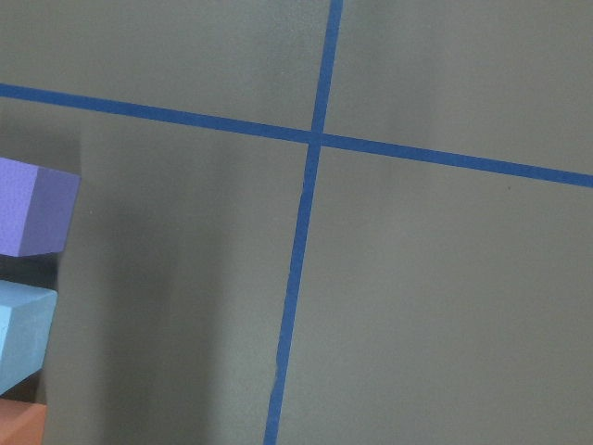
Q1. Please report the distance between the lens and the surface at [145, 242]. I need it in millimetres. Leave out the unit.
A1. 337

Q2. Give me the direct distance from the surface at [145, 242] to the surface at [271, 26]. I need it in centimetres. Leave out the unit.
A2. 19.9

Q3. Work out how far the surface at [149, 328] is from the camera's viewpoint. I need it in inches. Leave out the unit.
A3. 13.3

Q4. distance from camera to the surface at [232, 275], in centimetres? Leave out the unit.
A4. 34.0

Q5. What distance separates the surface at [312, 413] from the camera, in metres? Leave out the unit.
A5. 0.344

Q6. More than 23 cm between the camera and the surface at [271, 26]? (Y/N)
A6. Y.

